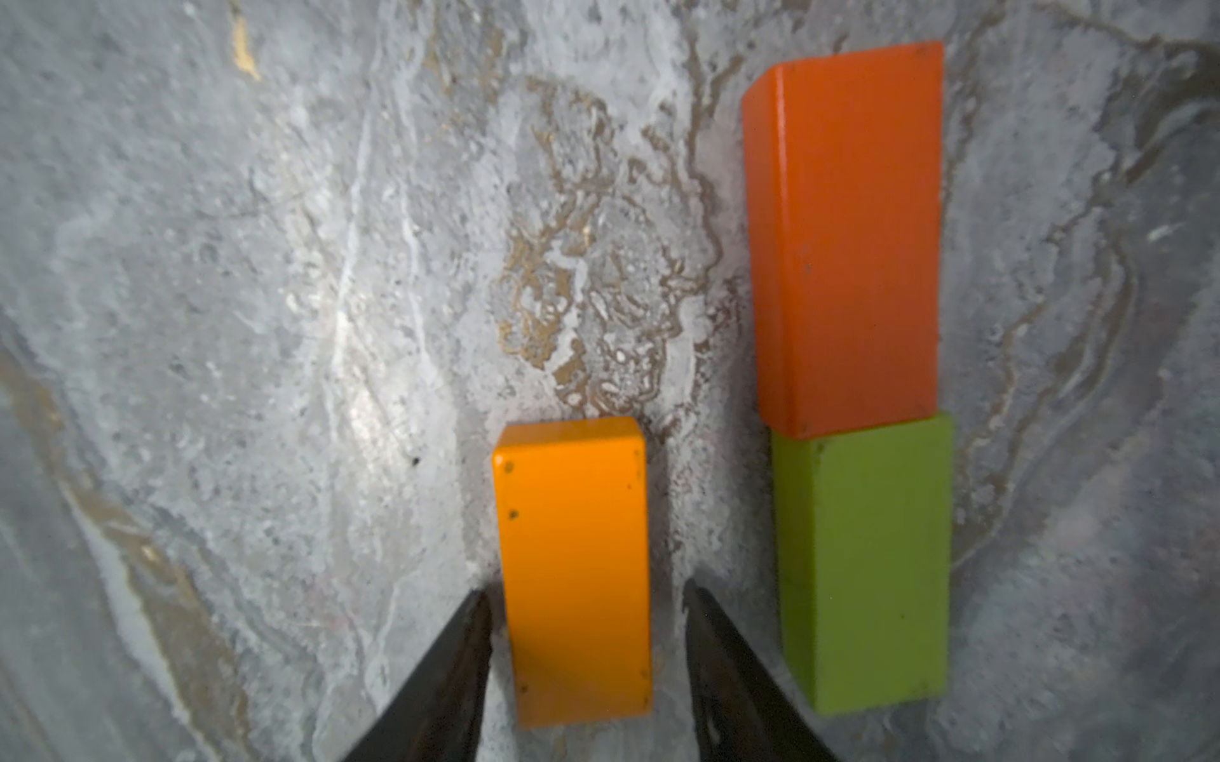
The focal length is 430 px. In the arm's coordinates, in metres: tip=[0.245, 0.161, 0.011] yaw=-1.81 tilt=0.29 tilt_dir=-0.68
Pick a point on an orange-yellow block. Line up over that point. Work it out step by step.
Orange-yellow block: at (573, 567)
Spot straight below the gripper: (593, 615)
Offset right in the image ≈ -0.006 m
Offset up in the image ≈ 0.019 m
Image right, in the arm's axes = (cos(yaw), sin(yaw)) = (cos(-1.81), sin(-1.81)) = (-0.237, -0.972)
Image up, in the arm's axes = (-sin(yaw), cos(yaw)) = (0.972, -0.237)
Move = offset right × image right + offset up × image up = -0.006 × (-0.237, -0.972) + 0.019 × (0.972, -0.237) = (0.020, 0.001) m
Target = tip + move = (0.245, 0.161) + (0.020, 0.001) = (0.265, 0.162) m
Length of the move = √(0.020² + 0.001²) = 0.02002 m
Lined up to begin with (within 0.02 m)? 0.02002 ≥ 0.02, so no
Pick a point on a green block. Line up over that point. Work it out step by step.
Green block: at (864, 561)
Spot straight below the gripper: (593, 615)
Offset right in the image ≈ 0.052 m
Offset up in the image ≈ 0.018 m
Image right, in the arm's axes = (cos(yaw), sin(yaw)) = (cos(-1.81), sin(-1.81)) = (-0.237, -0.972)
Image up, in the arm's axes = (-sin(yaw), cos(yaw)) = (0.972, -0.237)
Move = offset right × image right + offset up × image up = 0.052 × (-0.237, -0.972) + 0.018 × (0.972, -0.237) = (0.005, -0.055) m
Target = tip + move = (0.245, 0.161) + (0.005, -0.055) = (0.250, 0.106) m
Length of the move = √(0.005² + (-0.055)²) = 0.055 m
Lined up to begin with (within 0.02 m)? 0.055 ≥ 0.02, so no
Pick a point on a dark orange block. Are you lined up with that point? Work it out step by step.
Dark orange block: at (848, 238)
Spot straight below the gripper: (593, 615)
Offset right in the image ≈ 0.042 m
Offset up in the image ≈ 0.075 m
Image right, in the arm's axes = (cos(yaw), sin(yaw)) = (cos(-1.81), sin(-1.81)) = (-0.237, -0.972)
Image up, in the arm's axes = (-sin(yaw), cos(yaw)) = (0.972, -0.237)
Move = offset right × image right + offset up × image up = 0.042 × (-0.237, -0.972) + 0.075 × (0.972, -0.237) = (0.063, -0.059) m
Target = tip + move = (0.245, 0.161) + (0.063, -0.059) = (0.308, 0.102) m
Length of the move = √(0.063² + (-0.059)²) = 0.086 m
Lined up (within 0.02 m)? 0.086 ≥ 0.02, so no
